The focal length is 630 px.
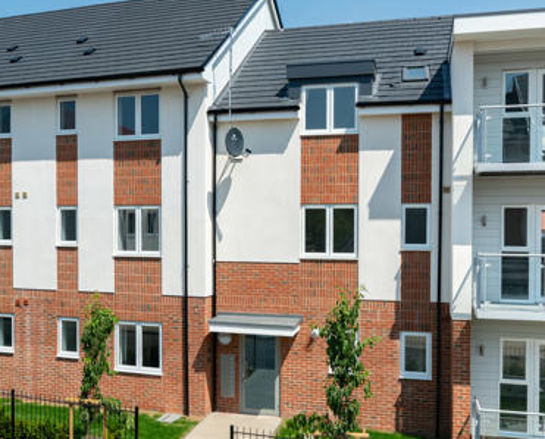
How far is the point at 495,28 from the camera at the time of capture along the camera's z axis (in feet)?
44.2

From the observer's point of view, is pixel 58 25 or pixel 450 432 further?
pixel 58 25

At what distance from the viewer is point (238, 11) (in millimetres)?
19220

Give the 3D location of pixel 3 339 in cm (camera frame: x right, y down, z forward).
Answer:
(-772, 346, 1757)

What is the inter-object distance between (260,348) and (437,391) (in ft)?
14.2

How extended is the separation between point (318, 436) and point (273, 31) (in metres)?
13.4

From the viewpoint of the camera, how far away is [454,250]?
46.1 ft

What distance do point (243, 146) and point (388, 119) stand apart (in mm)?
3603

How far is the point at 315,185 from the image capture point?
16.0 m

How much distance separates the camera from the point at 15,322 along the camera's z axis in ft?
56.8

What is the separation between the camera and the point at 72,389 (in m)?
16.8

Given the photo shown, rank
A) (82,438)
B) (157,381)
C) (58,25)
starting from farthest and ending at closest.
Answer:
(58,25) → (157,381) → (82,438)

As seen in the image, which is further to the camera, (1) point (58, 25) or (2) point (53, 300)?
(1) point (58, 25)

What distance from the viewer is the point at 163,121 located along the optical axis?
53.5ft

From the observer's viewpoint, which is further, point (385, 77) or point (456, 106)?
point (385, 77)

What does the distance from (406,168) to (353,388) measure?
6.03 m

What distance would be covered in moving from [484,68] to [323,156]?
4085 mm

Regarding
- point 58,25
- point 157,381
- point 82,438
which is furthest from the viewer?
point 58,25

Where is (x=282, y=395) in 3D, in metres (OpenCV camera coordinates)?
(0.24, 4.43, 15.94)

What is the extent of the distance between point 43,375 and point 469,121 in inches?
499

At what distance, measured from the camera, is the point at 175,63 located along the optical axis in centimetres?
1613

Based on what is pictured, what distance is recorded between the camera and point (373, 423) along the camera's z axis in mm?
15372

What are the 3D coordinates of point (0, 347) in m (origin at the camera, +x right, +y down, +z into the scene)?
(-7.79, 3.66, 17.52)
